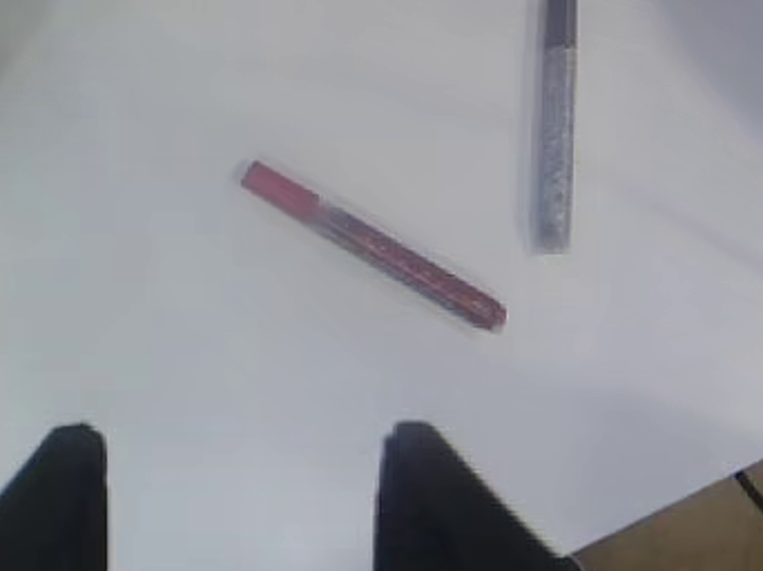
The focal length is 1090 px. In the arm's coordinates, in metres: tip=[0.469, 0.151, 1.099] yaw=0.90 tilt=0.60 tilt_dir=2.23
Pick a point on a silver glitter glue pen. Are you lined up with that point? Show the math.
Silver glitter glue pen: at (558, 63)
Where the gripper would land if lowered vertically: (100, 457)
Offset right in the image ≈ 0.206 m
Offset up in the image ≈ 0.181 m
Image right, in the arm's axes = (cos(yaw), sin(yaw)) = (cos(0.90), sin(0.90)) = (0.622, 0.783)
Image up, in the arm's axes = (-sin(yaw), cos(yaw)) = (-0.783, 0.622)
Move = offset right × image right + offset up × image up = 0.206 × (0.622, 0.783) + 0.181 × (-0.783, 0.622) = (-0.014, 0.274) m
Goal = tip + move = (0.469, 0.151) + (-0.014, 0.274) = (0.455, 0.425) m
Distance to move = √((-0.014)² + 0.274²) = 0.274 m
Lined up (within 0.02 m)? 0.274 ≥ 0.02, so no
